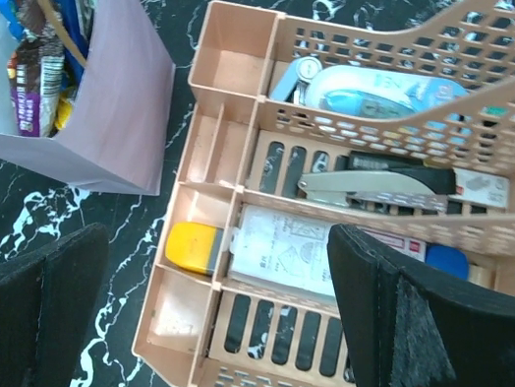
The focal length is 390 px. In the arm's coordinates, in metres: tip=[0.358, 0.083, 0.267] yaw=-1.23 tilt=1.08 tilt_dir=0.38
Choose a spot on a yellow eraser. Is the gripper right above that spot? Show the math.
Yellow eraser: pixel (193, 248)
Spot straight below the gripper: (244, 250)
Offset right in the image ≈ -0.045 m
Offset up in the image ≈ 0.001 m
Image right, in the arm's axes = (cos(yaw), sin(yaw)) = (cos(-1.23), sin(-1.23)) = (0.334, -0.942)
Image up, in the arm's axes = (-sin(yaw), cos(yaw)) = (0.942, 0.334)
Move = offset right * image right + offset up * image up = -0.045 * (0.334, -0.942) + 0.001 * (0.942, 0.334) = (-0.014, 0.043) m
Goal = tip + move = (0.358, 0.083) + (-0.014, 0.043) = (0.344, 0.126) m
Length of the move = sqrt((-0.014)^2 + 0.043^2) = 0.045 m
Lined up (within 0.02 m)? 0.045 >= 0.02, so no
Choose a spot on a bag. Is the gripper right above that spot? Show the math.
Bag: pixel (111, 95)
Spot straight below the gripper: (244, 250)
Offset right in the image ≈ -0.081 m
Offset up in the image ≈ 0.098 m
Image right, in the arm's axes = (cos(yaw), sin(yaw)) = (cos(-1.23), sin(-1.23)) = (0.334, -0.942)
Image up, in the arm's axes = (-sin(yaw), cos(yaw)) = (0.942, 0.334)
Move = offset right * image right + offset up * image up = -0.081 * (0.334, -0.942) + 0.098 * (0.942, 0.334) = (0.065, 0.109) m
Goal = tip + move = (0.358, 0.083) + (0.065, 0.109) = (0.423, 0.192) m
Length of the move = sqrt(0.065^2 + 0.109^2) = 0.127 m
Lined up (within 0.02 m)? 0.127 >= 0.02, so no
